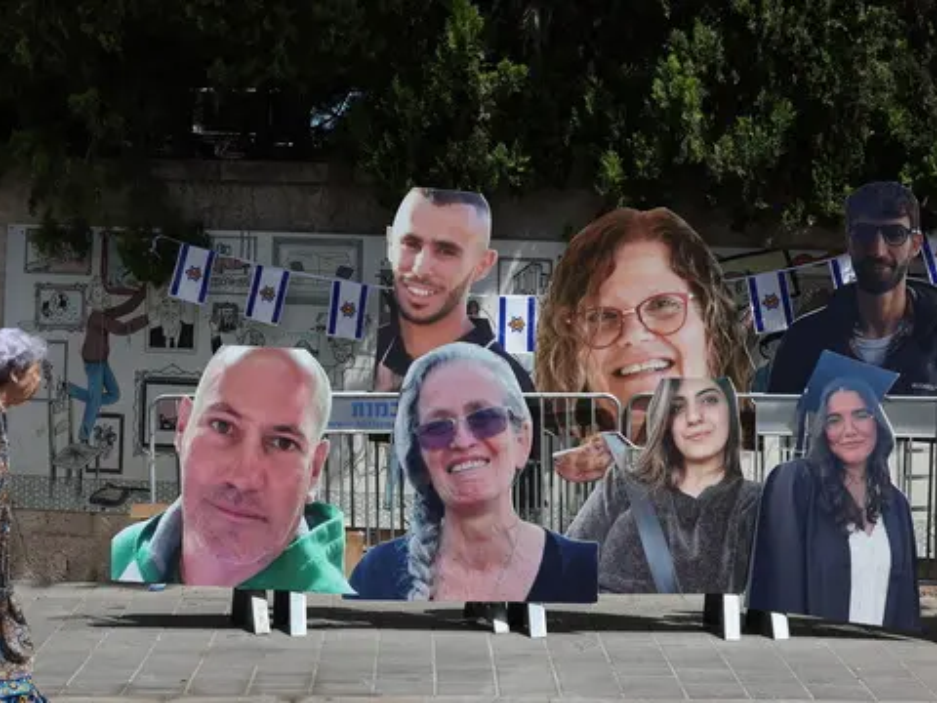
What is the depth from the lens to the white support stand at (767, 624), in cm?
1025.0
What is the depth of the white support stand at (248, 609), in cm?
1044.5
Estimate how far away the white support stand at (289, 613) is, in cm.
1034.4
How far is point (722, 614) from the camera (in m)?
10.227
